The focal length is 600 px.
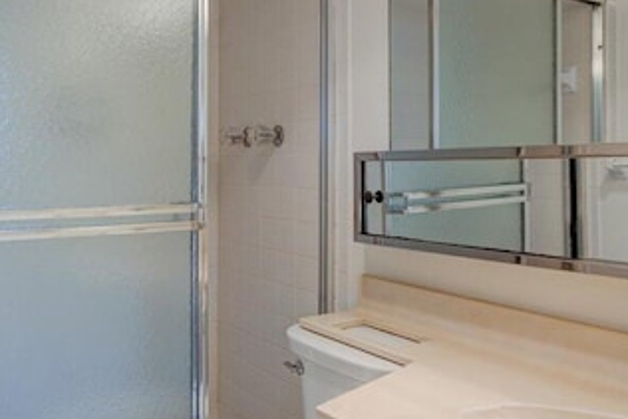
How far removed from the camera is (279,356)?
220cm

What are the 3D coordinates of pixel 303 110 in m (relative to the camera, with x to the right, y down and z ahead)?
(-0.04, -0.34, 2.03)

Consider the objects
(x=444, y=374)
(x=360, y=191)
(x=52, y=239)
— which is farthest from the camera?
(x=360, y=191)

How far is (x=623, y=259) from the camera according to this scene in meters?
1.23

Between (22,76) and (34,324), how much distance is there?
60cm

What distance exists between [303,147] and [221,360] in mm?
1057

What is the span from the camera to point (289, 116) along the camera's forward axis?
2099 millimetres

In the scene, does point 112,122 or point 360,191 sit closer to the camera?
point 112,122

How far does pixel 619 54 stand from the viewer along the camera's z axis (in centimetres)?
130

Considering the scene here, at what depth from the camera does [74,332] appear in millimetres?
1547

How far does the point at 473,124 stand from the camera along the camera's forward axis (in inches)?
63.8

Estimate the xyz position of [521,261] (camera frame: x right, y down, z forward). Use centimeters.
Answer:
(47, 12, 138)

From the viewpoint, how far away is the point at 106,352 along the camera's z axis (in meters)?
1.60

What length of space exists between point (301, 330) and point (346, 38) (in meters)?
0.90

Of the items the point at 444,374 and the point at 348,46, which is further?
the point at 348,46

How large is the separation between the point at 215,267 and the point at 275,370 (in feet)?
1.88

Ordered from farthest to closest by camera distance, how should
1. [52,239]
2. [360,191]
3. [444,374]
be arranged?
[360,191] > [52,239] > [444,374]

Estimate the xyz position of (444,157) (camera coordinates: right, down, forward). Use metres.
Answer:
(0.35, -0.14, 1.61)

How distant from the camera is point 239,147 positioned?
2.40 m

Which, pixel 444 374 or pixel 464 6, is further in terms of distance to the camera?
pixel 464 6

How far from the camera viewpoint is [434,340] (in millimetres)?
1502

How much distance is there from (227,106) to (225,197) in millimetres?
381

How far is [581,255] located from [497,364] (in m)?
0.30
